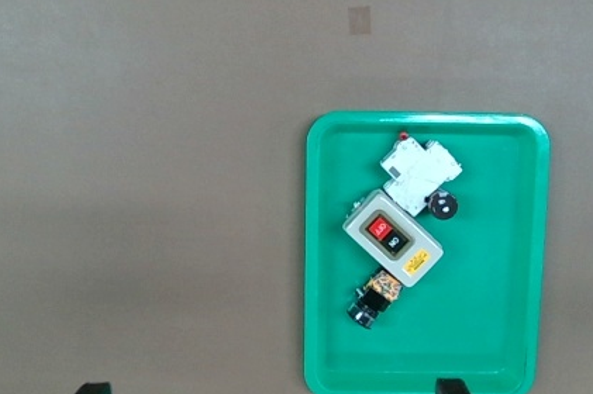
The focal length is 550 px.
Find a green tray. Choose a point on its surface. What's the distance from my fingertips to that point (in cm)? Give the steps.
Where the fingertips would meet: at (277, 391), depth ≈ 16.4 cm
Green tray: at (465, 325), depth ≈ 63.3 cm
Ahead = object depth - fingertip depth = 63.3 - 16.4 = 46.9 cm
Right of the fingertips ≈ 18.9 cm
Down from the fingertips ≈ 10.2 cm
Total distance = √(ahead² + right² + down²) = √(46.9² + 18.9² + 10.2²) = 51.6 cm
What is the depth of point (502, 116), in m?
0.589
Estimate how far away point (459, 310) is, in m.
0.631
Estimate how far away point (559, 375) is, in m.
0.644
